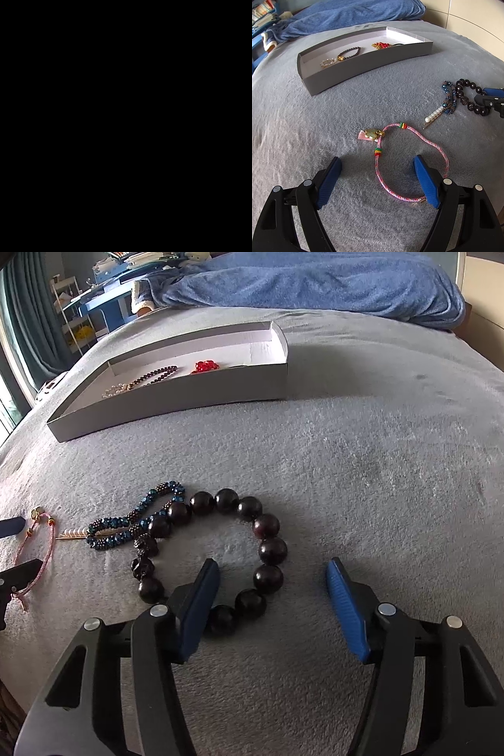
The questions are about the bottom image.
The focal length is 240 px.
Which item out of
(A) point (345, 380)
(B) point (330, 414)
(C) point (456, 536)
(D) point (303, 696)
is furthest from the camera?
(A) point (345, 380)

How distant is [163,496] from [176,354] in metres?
0.296

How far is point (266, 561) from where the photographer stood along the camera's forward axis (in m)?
0.117

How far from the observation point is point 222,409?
207 mm

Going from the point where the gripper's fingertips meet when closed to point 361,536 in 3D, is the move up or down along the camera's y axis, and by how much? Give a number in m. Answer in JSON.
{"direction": "up", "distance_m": 0.020}

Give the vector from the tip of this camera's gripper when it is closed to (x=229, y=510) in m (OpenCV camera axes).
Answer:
(-0.023, -0.034, 0.011)

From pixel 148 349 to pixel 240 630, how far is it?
1.350 ft

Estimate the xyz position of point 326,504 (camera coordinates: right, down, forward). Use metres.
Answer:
(0.044, 0.000, 0.137)

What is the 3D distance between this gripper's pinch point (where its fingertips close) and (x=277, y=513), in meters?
0.034

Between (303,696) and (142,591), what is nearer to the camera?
(303,696)

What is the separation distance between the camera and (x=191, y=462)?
17.0cm

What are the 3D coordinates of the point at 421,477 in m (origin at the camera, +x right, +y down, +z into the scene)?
(0.122, -0.020, 0.140)

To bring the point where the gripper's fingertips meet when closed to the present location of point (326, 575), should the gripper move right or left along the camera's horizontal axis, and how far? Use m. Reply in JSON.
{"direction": "right", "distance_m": 0.025}

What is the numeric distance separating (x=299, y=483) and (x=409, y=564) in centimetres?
8.3

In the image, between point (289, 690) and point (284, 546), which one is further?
point (284, 546)

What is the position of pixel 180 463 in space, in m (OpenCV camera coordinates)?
(-0.054, -0.030, 0.171)

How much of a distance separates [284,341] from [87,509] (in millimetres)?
259

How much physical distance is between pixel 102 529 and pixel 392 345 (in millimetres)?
531

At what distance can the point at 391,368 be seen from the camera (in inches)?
9.92

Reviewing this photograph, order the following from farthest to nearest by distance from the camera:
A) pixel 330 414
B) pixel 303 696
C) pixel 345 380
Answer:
pixel 345 380 → pixel 330 414 → pixel 303 696

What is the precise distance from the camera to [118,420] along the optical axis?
0.216 meters

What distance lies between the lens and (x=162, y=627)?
0.067 m

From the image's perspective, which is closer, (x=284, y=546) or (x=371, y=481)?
(x=284, y=546)

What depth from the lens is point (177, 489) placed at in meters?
0.152

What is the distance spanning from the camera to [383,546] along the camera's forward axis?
4.53 inches

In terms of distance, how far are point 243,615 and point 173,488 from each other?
0.309ft

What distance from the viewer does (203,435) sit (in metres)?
0.187
